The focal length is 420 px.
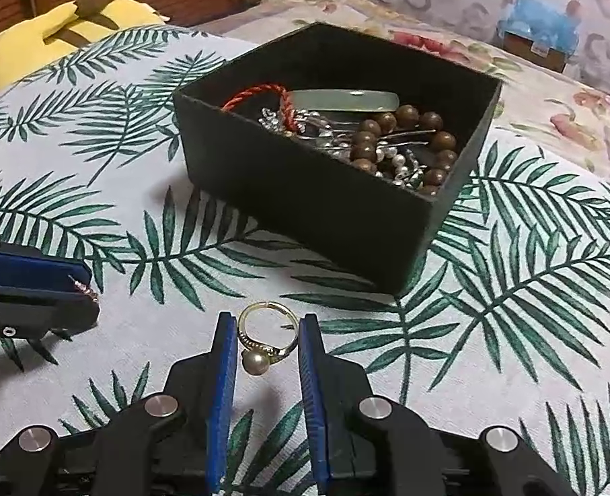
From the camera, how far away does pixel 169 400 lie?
78 millimetres

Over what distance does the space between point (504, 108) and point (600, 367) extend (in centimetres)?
89.8

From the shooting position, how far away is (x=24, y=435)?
6.0 centimetres

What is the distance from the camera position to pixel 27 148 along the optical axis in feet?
0.787

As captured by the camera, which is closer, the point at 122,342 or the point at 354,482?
the point at 354,482

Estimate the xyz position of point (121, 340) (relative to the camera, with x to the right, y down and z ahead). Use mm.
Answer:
(-74, 39, 155)

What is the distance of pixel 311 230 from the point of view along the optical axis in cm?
18.0

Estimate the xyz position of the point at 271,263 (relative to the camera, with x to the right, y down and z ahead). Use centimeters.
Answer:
(-1.5, 0.7, 18.5)

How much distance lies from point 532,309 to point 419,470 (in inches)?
5.43

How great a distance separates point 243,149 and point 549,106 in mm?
1052

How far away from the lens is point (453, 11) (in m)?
1.689

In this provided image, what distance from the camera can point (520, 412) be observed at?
14.0 cm

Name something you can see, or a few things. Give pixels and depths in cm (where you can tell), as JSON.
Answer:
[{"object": "floral cover", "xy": [559, 108], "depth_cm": 90.7}, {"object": "yellow plush toy", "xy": [68, 31], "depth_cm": 55.4}, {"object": "red cord", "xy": [263, 95]}, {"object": "black open box", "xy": [324, 202], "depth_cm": 16.3}, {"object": "pearl", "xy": [263, 340]}, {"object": "pale green bangle", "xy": [344, 101]}]

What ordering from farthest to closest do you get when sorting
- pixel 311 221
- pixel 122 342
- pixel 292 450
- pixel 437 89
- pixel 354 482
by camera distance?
1. pixel 437 89
2. pixel 311 221
3. pixel 122 342
4. pixel 292 450
5. pixel 354 482

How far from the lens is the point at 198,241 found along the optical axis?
191 millimetres

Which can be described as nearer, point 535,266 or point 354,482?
point 354,482

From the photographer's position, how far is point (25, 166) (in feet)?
0.742

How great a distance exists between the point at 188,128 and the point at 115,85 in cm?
16.8
